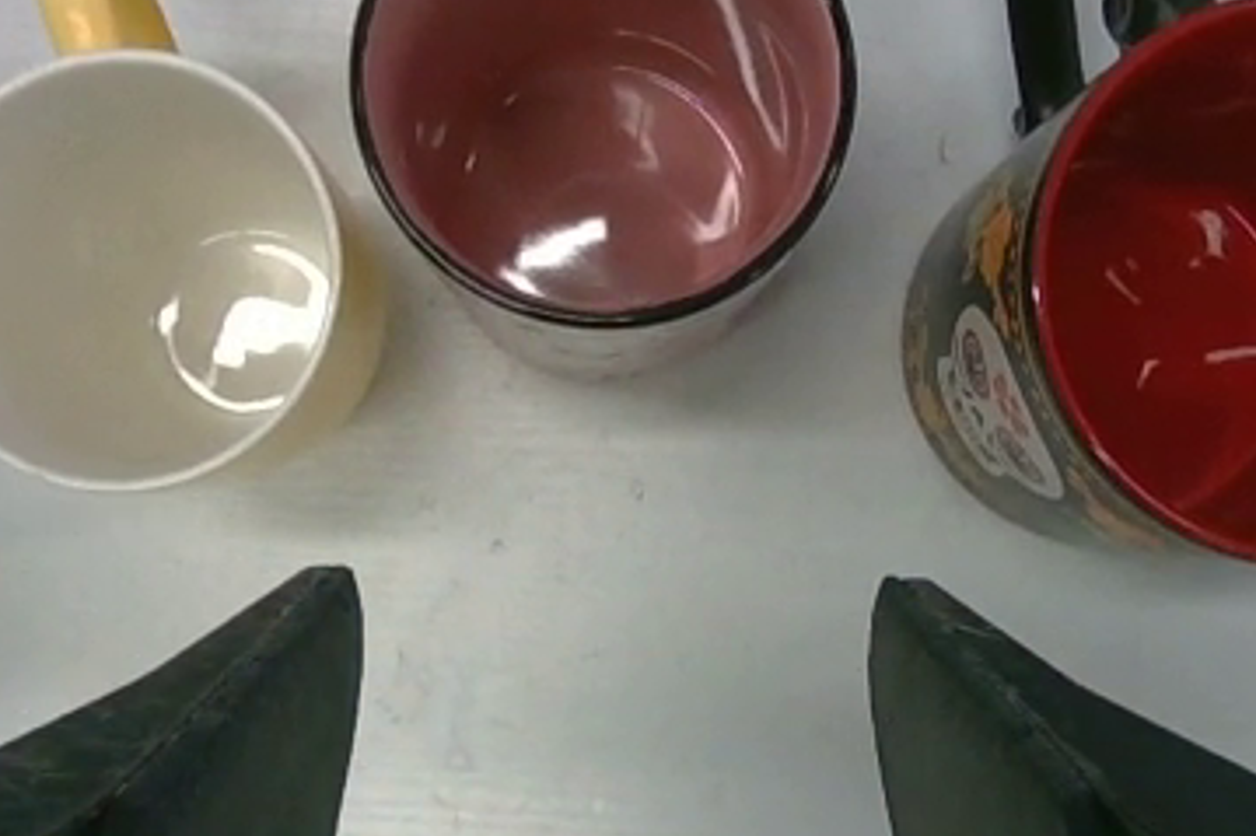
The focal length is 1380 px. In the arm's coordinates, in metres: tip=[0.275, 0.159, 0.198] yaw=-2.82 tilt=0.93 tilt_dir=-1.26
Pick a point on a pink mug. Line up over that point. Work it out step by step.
Pink mug: at (603, 68)
Going straight down, the gripper lands at: (621, 550)
Offset right in the image ~ -0.005 m
Offset up in the image ~ 0.117 m
Image right, in the arm's axes = (cos(yaw), sin(yaw)) = (cos(-2.82), sin(-2.82)) = (-0.949, -0.316)
Image up, in the arm's axes = (-sin(yaw), cos(yaw)) = (0.316, -0.949)
Move = offset right * image right + offset up * image up = -0.005 * (-0.949, -0.316) + 0.117 * (0.316, -0.949) = (0.042, -0.109) m
New position = tip + move = (0.275, 0.159) + (0.042, -0.109) = (0.317, 0.050) m
Distance to move = sqrt(0.042**2 + (-0.109)**2) = 0.117 m
Lined up already (within 0.02 m)? 0.117 >= 0.02, so no
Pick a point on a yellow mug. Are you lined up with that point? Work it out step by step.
Yellow mug: at (145, 302)
Going straight down, the gripper lands at: (621, 550)
Offset right in the image ~ -0.118 m
Offset up in the image ~ 0.060 m
Image right, in the arm's axes = (cos(yaw), sin(yaw)) = (cos(-2.82), sin(-2.82)) = (-0.949, -0.316)
Image up, in the arm's axes = (-sin(yaw), cos(yaw)) = (0.316, -0.949)
Move = offset right * image right + offset up * image up = -0.118 * (-0.949, -0.316) + 0.060 * (0.316, -0.949) = (0.131, -0.020) m
New position = tip + move = (0.275, 0.159) + (0.131, -0.020) = (0.406, 0.139) m
Distance to move = sqrt(0.131**2 + (-0.020)**2) = 0.133 m
Lined up (within 0.02 m)? 0.133 >= 0.02, so no
